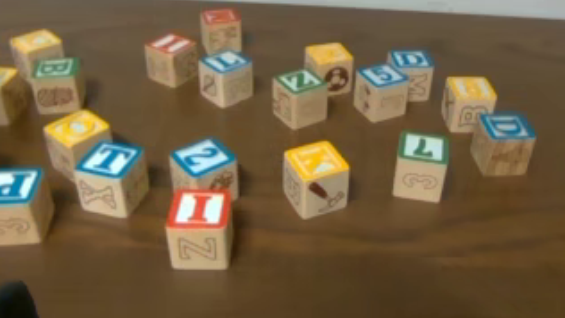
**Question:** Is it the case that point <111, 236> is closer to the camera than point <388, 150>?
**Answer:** Yes.

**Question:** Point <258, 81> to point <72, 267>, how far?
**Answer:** 21.6cm.

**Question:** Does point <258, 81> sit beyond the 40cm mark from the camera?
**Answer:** Yes.

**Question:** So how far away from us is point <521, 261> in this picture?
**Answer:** 31.4cm.

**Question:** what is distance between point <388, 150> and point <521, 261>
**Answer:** 11.7cm.

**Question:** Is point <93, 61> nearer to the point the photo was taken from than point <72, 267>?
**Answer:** No.

